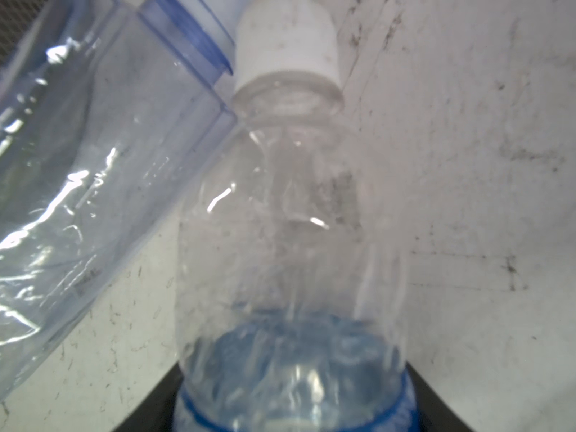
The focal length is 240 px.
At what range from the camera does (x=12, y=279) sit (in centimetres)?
7.8

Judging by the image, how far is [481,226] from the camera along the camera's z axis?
0.097 m

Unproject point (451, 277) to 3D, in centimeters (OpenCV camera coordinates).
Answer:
(6.6, 2.3, 9.9)

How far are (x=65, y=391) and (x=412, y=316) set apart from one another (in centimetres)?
17.4

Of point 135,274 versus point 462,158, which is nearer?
point 462,158

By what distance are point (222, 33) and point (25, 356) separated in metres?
0.131

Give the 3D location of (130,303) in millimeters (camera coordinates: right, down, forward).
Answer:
(-76, 40, 119)

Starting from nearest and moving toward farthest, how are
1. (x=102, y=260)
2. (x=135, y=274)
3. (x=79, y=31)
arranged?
1. (x=79, y=31)
2. (x=102, y=260)
3. (x=135, y=274)

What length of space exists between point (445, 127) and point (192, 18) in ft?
0.319

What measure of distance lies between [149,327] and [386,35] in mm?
162

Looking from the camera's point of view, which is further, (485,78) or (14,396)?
(14,396)

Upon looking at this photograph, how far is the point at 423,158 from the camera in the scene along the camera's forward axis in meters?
0.099

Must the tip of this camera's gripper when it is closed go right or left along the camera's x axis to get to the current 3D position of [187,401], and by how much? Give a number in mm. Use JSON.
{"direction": "left", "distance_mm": 26}

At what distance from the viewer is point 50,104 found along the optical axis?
0.067m

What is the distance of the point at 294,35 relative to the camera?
0.062 m

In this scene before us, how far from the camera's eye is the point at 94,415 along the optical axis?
0.411ft

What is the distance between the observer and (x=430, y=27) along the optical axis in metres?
0.096

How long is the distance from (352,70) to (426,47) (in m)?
0.030

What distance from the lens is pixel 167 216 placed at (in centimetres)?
11.4

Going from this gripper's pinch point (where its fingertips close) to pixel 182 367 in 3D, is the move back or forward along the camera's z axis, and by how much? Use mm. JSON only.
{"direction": "back", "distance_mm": 19}

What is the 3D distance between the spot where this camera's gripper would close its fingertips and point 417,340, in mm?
55

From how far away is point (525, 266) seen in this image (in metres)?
0.096

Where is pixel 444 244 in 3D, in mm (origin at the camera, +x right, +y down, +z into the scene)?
(64, 11, 99)

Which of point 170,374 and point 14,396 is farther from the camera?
point 14,396

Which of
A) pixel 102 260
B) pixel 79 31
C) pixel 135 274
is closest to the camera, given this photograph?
pixel 79 31

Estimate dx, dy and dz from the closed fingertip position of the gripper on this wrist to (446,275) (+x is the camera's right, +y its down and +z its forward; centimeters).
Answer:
(6.6, -2.5, 0.4)

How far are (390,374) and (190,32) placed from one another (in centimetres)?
10.9
